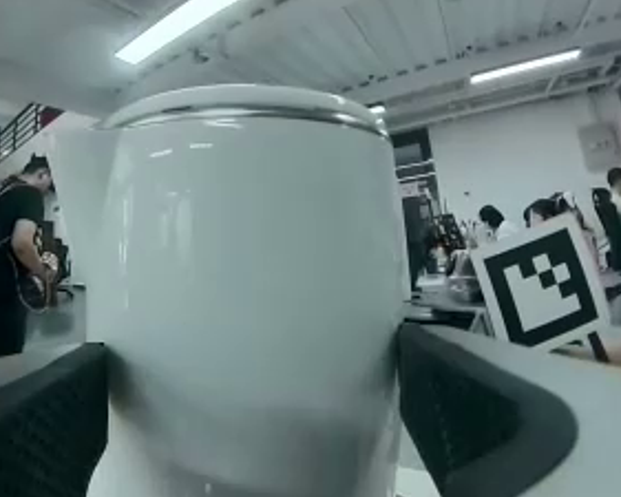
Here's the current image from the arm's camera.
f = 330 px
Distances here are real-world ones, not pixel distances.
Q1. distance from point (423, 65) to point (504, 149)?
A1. 2.06m.

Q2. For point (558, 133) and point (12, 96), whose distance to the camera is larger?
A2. Point (558, 133).

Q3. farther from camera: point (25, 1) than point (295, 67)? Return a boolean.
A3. False

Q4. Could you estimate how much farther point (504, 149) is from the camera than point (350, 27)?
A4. 2.04m.

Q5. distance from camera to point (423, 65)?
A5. 3.15m.

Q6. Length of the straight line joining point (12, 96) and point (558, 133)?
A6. 6.36m.

